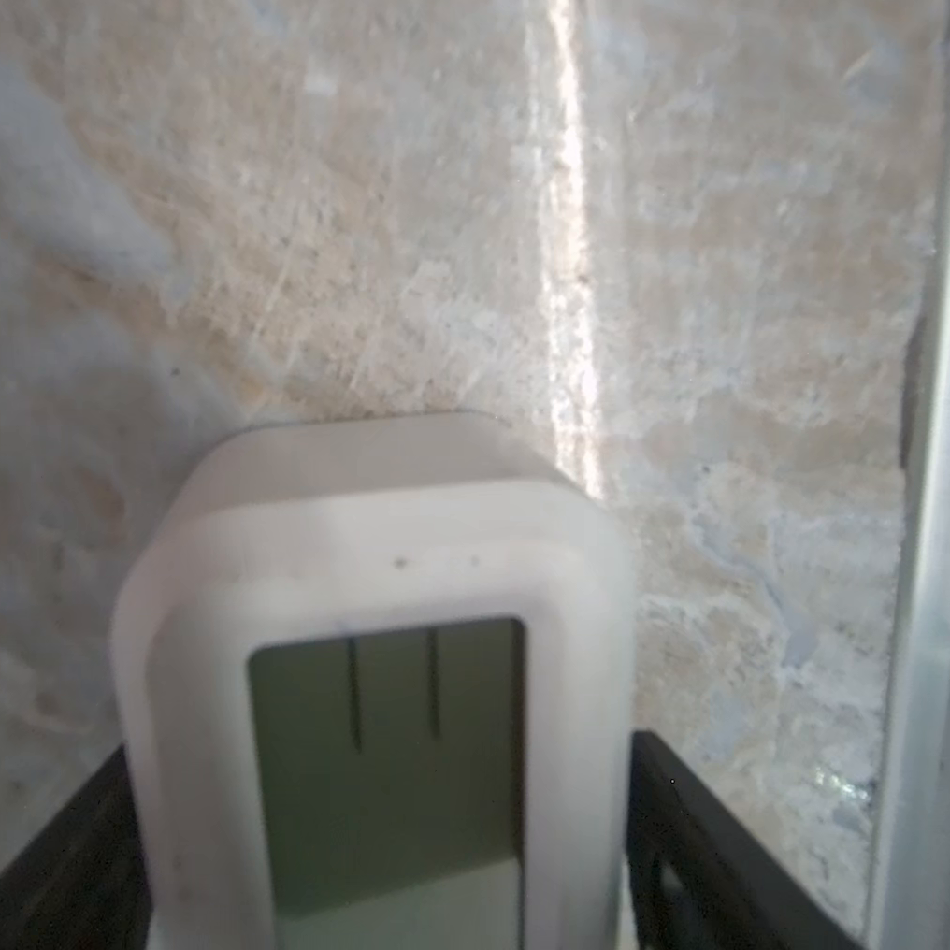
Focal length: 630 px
Prompt: how much distance between gripper fingers and the white digital alarm clock at (367, 526)
Round it. Write numbers in words.
Response: Five centimetres.

